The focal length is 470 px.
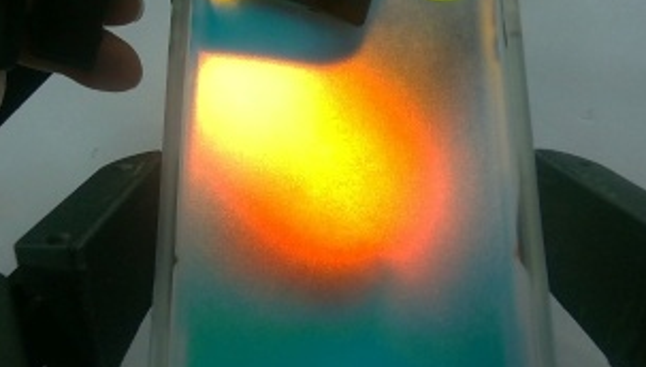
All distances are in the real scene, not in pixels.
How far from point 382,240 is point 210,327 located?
32 millimetres

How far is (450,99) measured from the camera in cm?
8.4

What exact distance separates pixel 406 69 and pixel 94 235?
0.059 meters

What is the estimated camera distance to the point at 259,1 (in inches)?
3.38

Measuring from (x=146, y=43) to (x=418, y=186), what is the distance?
1.069 feet

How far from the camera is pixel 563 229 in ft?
0.285

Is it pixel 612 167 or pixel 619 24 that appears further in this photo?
pixel 619 24

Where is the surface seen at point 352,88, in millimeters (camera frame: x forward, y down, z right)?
(84, -17, 5)

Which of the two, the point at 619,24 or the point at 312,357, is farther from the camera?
the point at 619,24

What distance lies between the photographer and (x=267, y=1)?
0.282 ft

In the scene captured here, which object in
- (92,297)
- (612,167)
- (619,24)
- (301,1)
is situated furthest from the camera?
(619,24)

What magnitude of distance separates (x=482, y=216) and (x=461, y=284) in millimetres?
12

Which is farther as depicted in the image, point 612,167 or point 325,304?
point 612,167

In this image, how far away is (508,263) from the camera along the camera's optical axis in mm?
79

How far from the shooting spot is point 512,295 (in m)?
0.078

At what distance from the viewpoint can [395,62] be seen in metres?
0.085

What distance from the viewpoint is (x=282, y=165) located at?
0.266 feet

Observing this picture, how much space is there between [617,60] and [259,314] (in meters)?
0.168

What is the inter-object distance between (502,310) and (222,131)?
0.057 metres

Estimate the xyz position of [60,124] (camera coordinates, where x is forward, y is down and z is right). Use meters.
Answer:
(0.342, -0.044, -0.197)

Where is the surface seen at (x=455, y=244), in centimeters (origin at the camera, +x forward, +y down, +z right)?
(7.9, 1.0, 2.2)

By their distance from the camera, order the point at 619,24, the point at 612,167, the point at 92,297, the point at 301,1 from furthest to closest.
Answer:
1. the point at 619,24
2. the point at 612,167
3. the point at 301,1
4. the point at 92,297

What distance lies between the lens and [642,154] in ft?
0.495
